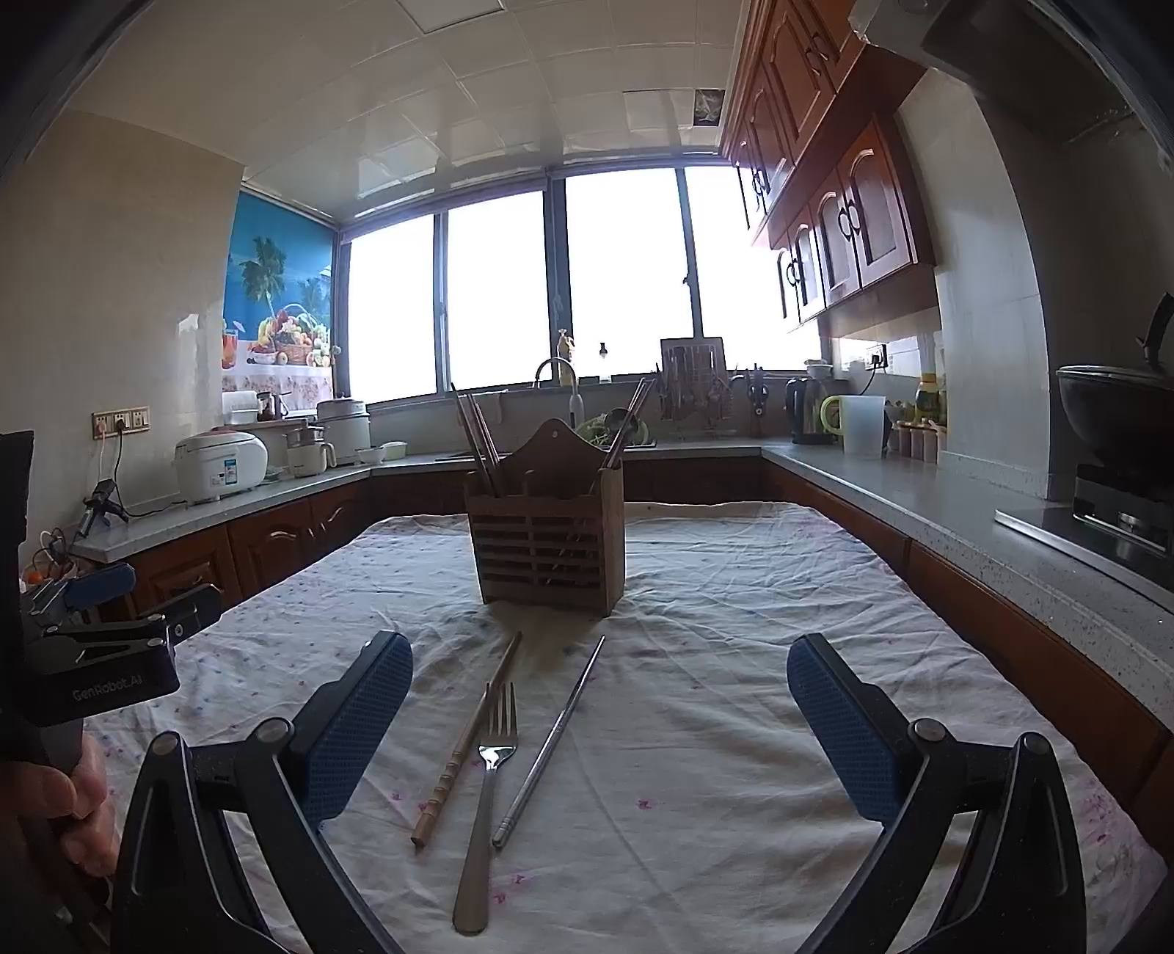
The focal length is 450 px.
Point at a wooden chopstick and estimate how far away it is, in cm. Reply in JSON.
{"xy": [422, 833], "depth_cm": 16.4}
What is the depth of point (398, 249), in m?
2.141
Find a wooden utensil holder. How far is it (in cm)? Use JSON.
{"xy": [544, 548], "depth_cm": 43.0}
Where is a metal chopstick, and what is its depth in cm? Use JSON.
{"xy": [564, 717], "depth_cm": 26.9}
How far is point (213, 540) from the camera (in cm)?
85.3
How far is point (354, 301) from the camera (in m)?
2.231
